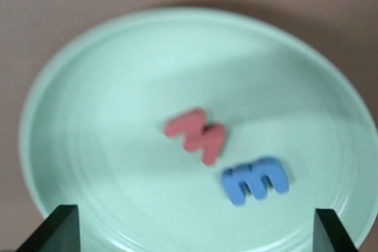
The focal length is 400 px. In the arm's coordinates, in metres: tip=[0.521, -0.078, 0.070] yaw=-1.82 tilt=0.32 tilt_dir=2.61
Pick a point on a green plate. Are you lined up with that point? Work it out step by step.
Green plate: at (96, 134)
Going straight down, the gripper lands at: (214, 143)
Offset right in the picture ≈ -0.072 m
Offset up in the picture ≈ -0.001 m
Picture right, in the arm's axes = (cos(yaw), sin(yaw)) = (cos(-1.82), sin(-1.82)) = (-0.247, -0.969)
Picture up, in the arm's axes = (-sin(yaw), cos(yaw)) = (0.969, -0.247)
Move = offset right * picture right + offset up * picture up = -0.072 * (-0.247, -0.969) + (-0.001) * (0.969, -0.247) = (0.017, 0.070) m
New position = tip + move = (0.521, -0.078) + (0.017, 0.070) = (0.538, -0.008) m
Distance to move = sqrt(0.017^2 + 0.070^2) = 0.072 m
Lined up (within 0.02 m)? 0.072 >= 0.02, so no
